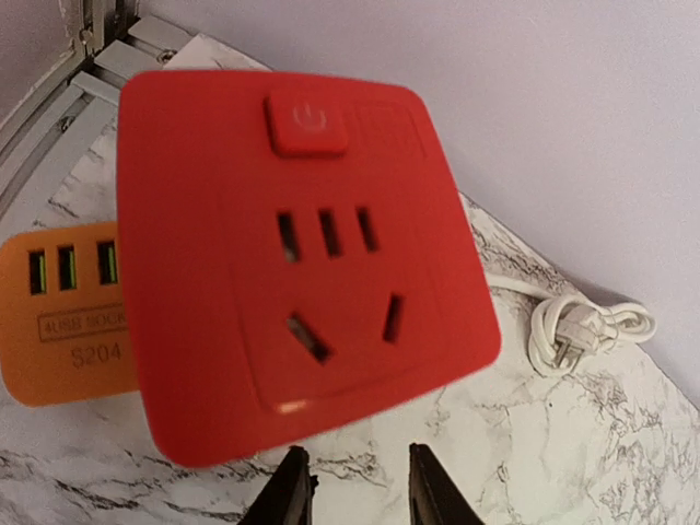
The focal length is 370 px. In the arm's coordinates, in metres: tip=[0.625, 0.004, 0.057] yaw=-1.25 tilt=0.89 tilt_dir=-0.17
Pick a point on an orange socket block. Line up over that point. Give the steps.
Orange socket block: pixel (63, 333)
Spot straight below the gripper: (301, 442)
Offset right in the picture ≈ -0.082 m
Offset up in the picture ≈ 0.030 m
Picture right, in the arm's axes = (cos(yaw), sin(yaw)) = (cos(-1.25), sin(-1.25)) = (0.315, -0.949)
Picture up, in the arm's axes = (-sin(yaw), cos(yaw)) = (0.949, 0.315)
Move = offset right × picture right + offset up × picture up = -0.082 × (0.315, -0.949) + 0.030 × (0.949, 0.315) = (0.003, 0.087) m
Target = tip + move = (0.625, 0.004) + (0.003, 0.087) = (0.628, 0.091) m
Distance to move = √(0.003² + 0.087²) = 0.087 m
Lined up before the move (within 0.02 m)? 0.087 ≥ 0.02, so no
